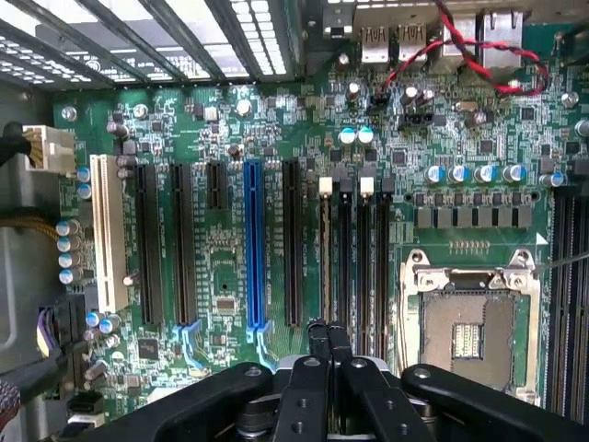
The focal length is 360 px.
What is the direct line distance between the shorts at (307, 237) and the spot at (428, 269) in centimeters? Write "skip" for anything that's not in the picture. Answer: skip
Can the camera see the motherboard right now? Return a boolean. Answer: True
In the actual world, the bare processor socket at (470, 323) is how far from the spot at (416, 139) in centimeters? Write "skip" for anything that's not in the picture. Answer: roughly 10.5 cm
